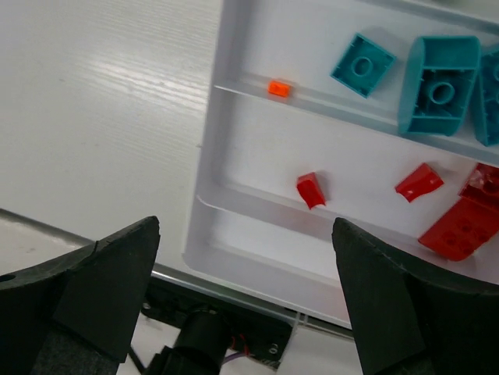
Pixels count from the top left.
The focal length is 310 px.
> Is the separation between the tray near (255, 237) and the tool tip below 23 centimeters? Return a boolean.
True
